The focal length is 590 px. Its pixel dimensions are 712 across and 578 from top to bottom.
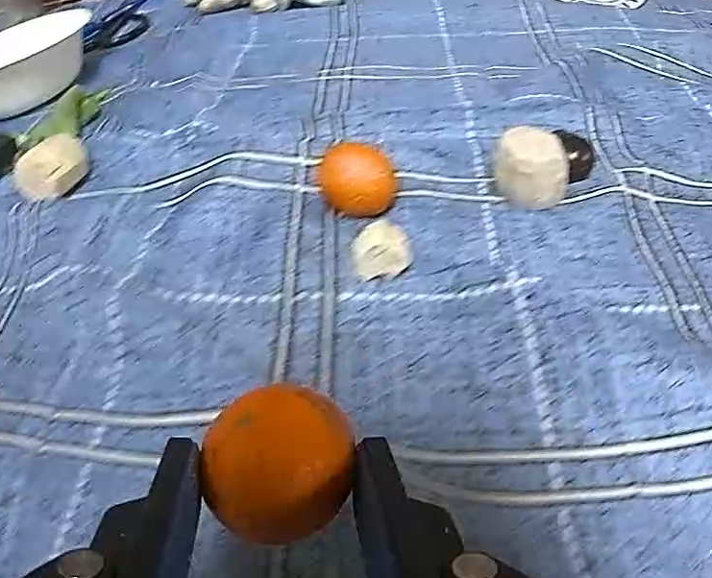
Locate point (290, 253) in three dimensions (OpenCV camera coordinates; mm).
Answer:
(-27, -15, 247)

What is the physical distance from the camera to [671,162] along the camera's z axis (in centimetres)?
27.5

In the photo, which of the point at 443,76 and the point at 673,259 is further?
the point at 443,76

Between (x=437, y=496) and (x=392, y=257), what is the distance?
9.6 cm

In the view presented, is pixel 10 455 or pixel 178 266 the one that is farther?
pixel 178 266

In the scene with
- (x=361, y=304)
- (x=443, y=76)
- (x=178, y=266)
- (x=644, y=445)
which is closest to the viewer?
(x=644, y=445)

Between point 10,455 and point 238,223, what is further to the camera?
point 238,223

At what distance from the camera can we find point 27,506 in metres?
0.164

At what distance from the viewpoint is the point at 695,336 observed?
197mm

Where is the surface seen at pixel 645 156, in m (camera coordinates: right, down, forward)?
(0.153, -0.069, 0.279)

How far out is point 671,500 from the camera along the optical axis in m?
0.151

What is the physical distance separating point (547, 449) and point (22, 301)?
22.6 cm

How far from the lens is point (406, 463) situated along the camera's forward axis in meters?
0.172

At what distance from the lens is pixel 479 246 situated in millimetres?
243

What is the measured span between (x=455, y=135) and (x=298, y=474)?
23.9 centimetres

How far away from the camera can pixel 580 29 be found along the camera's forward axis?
1.363 feet

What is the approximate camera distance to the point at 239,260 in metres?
0.246

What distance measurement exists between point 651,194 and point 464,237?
0.101 m

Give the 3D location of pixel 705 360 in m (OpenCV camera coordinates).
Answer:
(0.123, 0.023, 0.180)

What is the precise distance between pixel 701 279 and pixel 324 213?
169 mm

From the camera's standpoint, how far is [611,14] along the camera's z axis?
1.441 feet

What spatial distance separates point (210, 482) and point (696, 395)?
15.6 cm

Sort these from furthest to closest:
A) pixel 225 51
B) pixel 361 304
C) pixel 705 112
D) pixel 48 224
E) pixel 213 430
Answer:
1. pixel 225 51
2. pixel 705 112
3. pixel 48 224
4. pixel 361 304
5. pixel 213 430
